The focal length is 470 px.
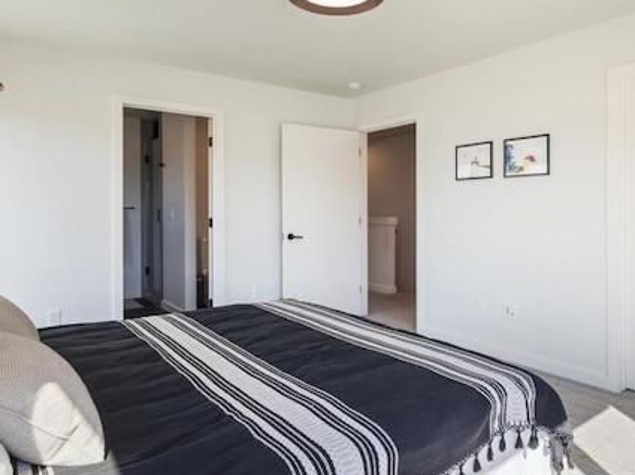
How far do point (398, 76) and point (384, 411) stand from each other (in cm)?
346

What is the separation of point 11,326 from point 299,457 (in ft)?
3.91

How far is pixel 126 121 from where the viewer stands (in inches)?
251

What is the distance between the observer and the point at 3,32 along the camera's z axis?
3360mm

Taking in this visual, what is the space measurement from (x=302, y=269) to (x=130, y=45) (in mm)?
2414

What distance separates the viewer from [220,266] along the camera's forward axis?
14.3 feet

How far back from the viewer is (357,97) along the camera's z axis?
4970 mm

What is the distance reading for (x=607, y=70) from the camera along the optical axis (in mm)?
2785

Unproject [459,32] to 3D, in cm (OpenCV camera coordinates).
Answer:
(98, -142, 305)

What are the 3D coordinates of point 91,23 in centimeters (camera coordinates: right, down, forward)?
(-144, -140, 314)

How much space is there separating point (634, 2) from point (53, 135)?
4.01 metres

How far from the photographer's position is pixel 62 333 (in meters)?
2.34

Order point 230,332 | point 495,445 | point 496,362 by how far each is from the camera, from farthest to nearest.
point 230,332
point 496,362
point 495,445

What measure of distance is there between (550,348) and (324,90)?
10.4ft

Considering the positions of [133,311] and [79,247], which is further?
[133,311]

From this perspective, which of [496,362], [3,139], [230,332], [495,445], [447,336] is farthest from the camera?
[447,336]

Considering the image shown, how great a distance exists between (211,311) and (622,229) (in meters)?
2.58

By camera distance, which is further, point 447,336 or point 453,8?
point 447,336

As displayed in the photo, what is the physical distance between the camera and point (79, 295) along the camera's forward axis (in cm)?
379

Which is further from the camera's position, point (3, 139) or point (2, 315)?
point (3, 139)

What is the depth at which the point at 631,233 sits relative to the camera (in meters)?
2.80

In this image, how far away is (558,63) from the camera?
3060 millimetres

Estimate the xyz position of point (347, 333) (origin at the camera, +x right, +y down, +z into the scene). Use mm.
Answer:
(147, 436, 2172)
